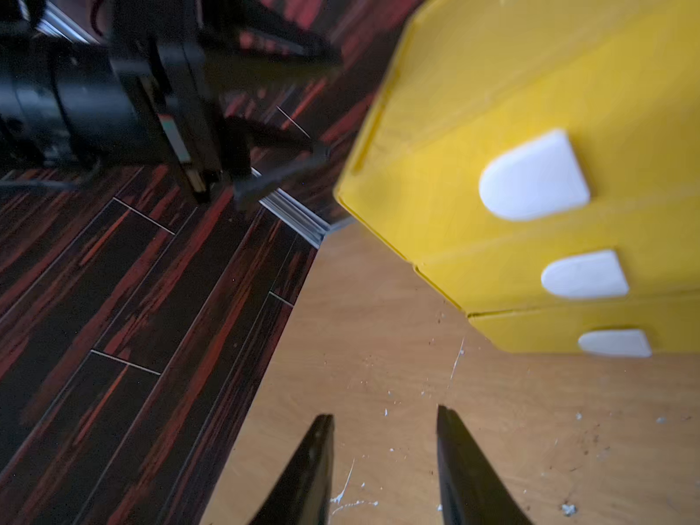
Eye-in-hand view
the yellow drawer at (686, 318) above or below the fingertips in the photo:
above
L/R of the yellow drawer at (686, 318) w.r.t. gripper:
right
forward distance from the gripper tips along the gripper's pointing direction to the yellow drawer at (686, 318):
7.1 centimeters
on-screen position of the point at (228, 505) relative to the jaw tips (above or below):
below
